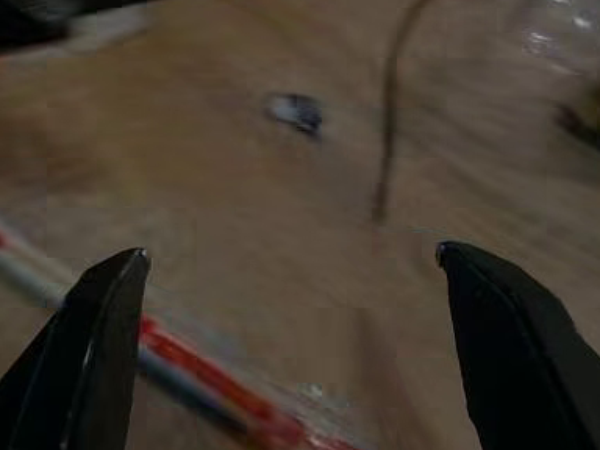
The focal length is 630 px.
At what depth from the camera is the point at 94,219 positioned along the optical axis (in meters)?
0.186

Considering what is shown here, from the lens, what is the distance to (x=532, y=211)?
0.672ft

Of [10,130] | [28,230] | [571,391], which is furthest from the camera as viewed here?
[10,130]

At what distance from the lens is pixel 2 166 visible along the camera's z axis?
0.658ft

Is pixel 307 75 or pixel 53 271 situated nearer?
pixel 53 271

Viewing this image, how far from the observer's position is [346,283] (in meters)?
0.177

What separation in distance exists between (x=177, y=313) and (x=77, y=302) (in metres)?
0.078

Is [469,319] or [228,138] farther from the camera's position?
[228,138]

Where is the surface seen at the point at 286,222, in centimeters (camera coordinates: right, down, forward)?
(-0.4, -0.1, 19.2)

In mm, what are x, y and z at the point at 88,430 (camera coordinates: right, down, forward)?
(-25, 24, 74)

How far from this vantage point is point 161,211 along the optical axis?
0.626 ft

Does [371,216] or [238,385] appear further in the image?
[371,216]

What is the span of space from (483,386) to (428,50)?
20.6 cm

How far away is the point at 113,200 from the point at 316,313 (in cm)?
7.3

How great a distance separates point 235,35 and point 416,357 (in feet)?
0.560

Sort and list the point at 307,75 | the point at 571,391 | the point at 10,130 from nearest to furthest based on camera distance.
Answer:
the point at 571,391, the point at 10,130, the point at 307,75

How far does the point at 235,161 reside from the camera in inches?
8.31

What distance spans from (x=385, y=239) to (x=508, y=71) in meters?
0.119

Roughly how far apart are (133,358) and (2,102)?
16.3 centimetres

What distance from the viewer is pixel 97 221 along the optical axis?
18.6cm

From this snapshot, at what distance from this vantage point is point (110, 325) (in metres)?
0.086

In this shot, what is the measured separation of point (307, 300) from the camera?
0.562 feet

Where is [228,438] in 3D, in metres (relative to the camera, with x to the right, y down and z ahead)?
(-0.016, 0.047, 0.143)
